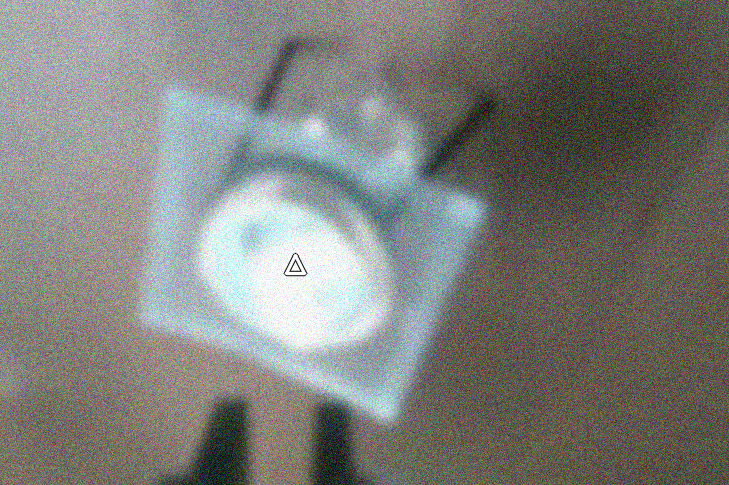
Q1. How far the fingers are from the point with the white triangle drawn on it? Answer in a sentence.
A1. Right now, the point with the white triangle drawn on it is 5.1 inches from the gripper tips.

